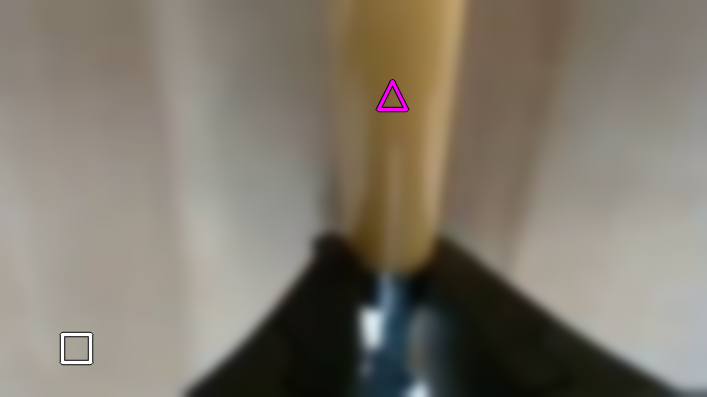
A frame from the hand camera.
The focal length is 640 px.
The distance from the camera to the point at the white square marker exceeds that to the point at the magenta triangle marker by 4.9 cm.
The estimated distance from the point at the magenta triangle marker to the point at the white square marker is 9.1 cm.
